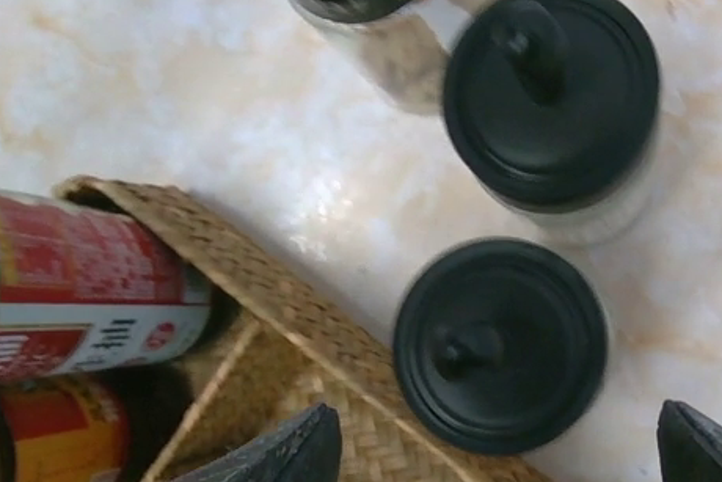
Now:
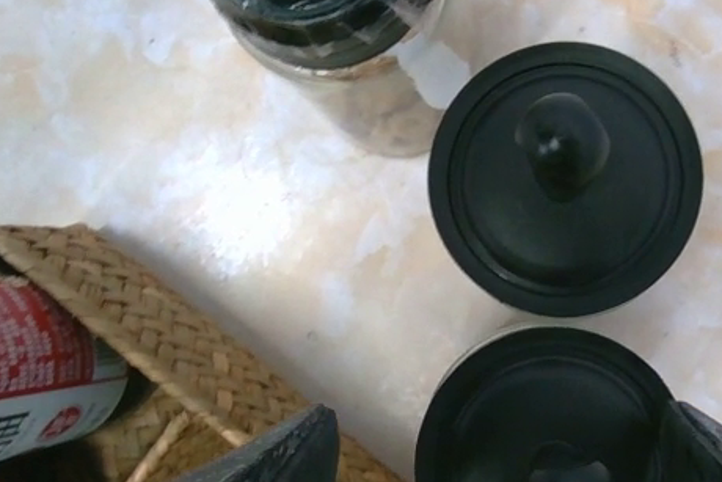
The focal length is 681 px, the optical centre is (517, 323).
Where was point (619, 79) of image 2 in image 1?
[591, 7]
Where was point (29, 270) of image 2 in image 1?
[133, 210]
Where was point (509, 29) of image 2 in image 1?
out of view
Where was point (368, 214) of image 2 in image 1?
[407, 165]
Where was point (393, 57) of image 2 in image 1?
[418, 14]
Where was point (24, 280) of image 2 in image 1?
[130, 218]
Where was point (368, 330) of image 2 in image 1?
[409, 265]
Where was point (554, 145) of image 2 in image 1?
[522, 41]
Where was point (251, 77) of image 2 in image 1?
[307, 55]
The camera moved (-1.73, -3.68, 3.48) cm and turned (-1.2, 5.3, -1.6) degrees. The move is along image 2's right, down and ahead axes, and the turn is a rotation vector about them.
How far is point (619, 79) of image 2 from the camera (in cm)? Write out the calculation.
Same point in image 1: (591, 7)
Lens distortion: small
With the camera's turn undone = (591, 7) rotated by (1.2, -5.3, 1.6) degrees = (537, -7)
Parallax in y = -7 − 79 = -86 px
Pixels from centre = -7 − 323 = -330 px
Depth = (focal length × move down − pixels from centre × move ahead) ÷ parallax = (681 × (-3.68) − (-330) × 3.48) ÷ (-86) = (-2506.08 − (-1148.4)) ÷ (-86) = -1357.68 ÷ (-86) = 15.8 cm
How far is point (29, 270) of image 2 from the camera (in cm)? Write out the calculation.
Same point in image 1: (133, 210)
Lens distortion: too large to triangulate
Depth ≈ 21.1 cm
